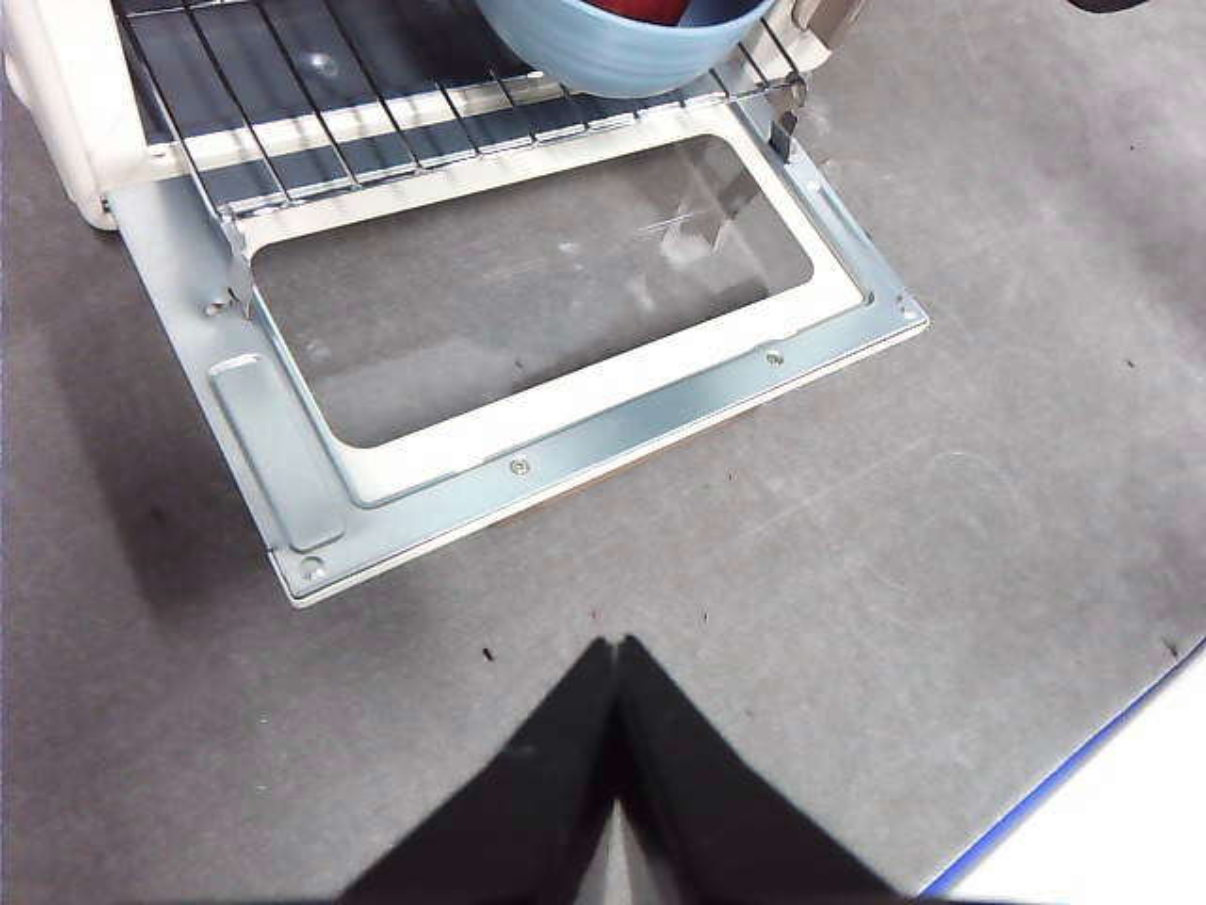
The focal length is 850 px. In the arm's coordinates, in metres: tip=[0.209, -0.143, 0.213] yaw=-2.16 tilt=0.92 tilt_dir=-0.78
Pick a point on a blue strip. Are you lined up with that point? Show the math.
Blue strip: at (961, 866)
Where the gripper would land, going straight down: (476, 833)
Offset right in the picture ≈ 0.190 m
Offset up in the picture ≈ -0.005 m
Picture right, in the arm's axes = (cos(yaw), sin(yaw)) = (cos(-2.16), sin(-2.16)) = (-0.556, -0.831)
Picture up, in the arm's axes = (-sin(yaw), cos(yaw)) = (0.831, -0.556)
Move = offset right × picture right + offset up × picture up = 0.190 × (-0.556, -0.831) + (-0.005) × (0.831, -0.556) = (-0.110, -0.155) m
Target = tip + move = (0.209, -0.143) + (-0.110, -0.155) = (0.099, -0.298) m
Distance to move = √((-0.110)² + (-0.155)²) = 0.190 m
Lined up (within 0.02 m)? 0.190 ≥ 0.02, so no
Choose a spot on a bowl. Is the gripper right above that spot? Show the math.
Bowl: at (596, 51)
Where the gripper would land, going straight down: (476, 833)
Offset right in the picture ≈ 0.011 m
Offset up in the picture ≈ 0.259 m
Picture right, in the arm's axes = (cos(yaw), sin(yaw)) = (cos(-2.16), sin(-2.16)) = (-0.556, -0.831)
Picture up, in the arm's axes = (-sin(yaw), cos(yaw)) = (0.831, -0.556)
Move = offset right × picture right + offset up × picture up = 0.011 × (-0.556, -0.831) + 0.259 × (0.831, -0.556) = (0.209, -0.153) m
Target = tip + move = (0.209, -0.143) + (0.209, -0.153) = (0.418, -0.296) m
Distance to move = √(0.209² + (-0.153)²) = 0.259 m
Lined up (within 0.02 m)? 0.259 ≥ 0.02, so no
